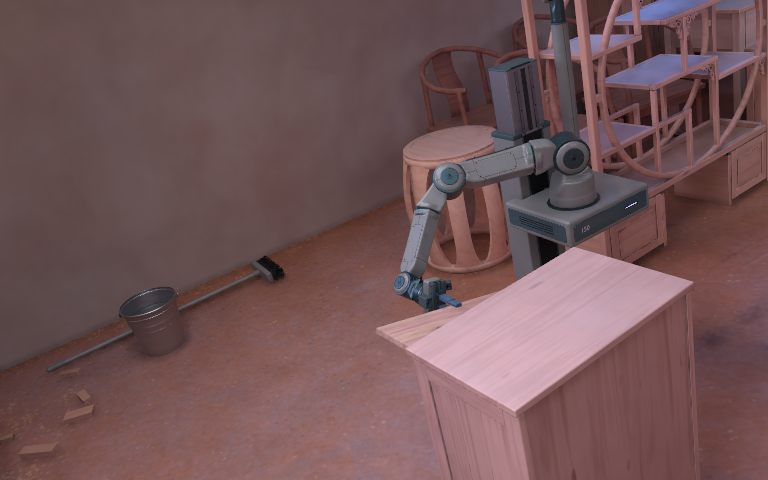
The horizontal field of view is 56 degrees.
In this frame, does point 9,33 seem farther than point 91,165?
No

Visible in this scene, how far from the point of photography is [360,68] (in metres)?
4.35

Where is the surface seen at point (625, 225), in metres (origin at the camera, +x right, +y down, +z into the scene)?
(1.078, -0.065, 3.202)

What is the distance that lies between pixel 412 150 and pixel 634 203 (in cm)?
147.8

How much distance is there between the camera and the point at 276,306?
12.225 feet

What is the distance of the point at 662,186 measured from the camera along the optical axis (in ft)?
10.78

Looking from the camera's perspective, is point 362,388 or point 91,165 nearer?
point 362,388

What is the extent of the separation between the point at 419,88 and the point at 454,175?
8.395ft

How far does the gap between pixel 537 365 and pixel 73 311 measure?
10.165 feet

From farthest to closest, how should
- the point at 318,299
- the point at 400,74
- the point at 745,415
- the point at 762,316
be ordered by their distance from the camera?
the point at 400,74 → the point at 318,299 → the point at 762,316 → the point at 745,415

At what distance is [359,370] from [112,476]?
1040 mm

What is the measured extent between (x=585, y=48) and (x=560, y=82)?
58.8 centimetres

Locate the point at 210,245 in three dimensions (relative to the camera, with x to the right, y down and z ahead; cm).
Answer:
(-100.4, 3.2, 415.1)

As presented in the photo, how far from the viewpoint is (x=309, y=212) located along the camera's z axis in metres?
4.42

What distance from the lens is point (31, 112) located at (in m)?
3.51

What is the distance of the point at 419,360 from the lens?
160.4 centimetres

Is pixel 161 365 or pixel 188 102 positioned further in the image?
pixel 188 102

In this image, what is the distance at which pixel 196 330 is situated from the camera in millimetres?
3679

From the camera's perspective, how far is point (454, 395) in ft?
5.10

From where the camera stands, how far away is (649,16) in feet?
10.40

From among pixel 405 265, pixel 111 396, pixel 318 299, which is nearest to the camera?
pixel 405 265

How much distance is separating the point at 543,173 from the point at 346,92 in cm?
219.1

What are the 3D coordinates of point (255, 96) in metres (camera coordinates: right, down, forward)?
(-0.728, -0.813, 4.063)
